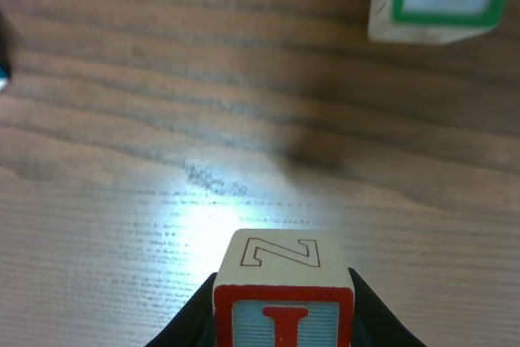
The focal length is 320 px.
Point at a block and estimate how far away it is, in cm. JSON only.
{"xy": [283, 296], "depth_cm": 7.0}
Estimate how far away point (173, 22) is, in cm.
12.3
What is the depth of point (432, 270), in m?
0.144
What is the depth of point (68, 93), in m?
0.135
